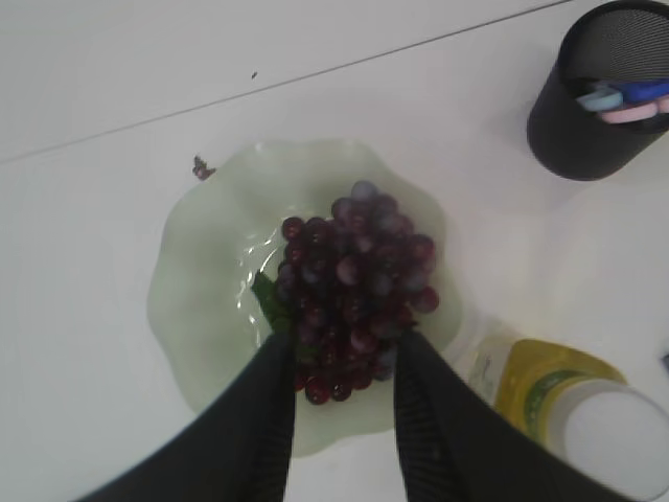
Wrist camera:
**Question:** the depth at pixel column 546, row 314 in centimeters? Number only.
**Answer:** 36.7

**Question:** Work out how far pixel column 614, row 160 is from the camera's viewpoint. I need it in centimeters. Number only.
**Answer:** 33.4

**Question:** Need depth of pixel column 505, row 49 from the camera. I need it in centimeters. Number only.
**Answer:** 40.5

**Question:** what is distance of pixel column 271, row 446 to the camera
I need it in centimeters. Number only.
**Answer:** 8.9

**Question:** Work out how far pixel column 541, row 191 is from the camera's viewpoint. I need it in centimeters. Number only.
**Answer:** 38.2

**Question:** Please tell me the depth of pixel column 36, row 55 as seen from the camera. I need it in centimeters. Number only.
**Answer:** 48.2

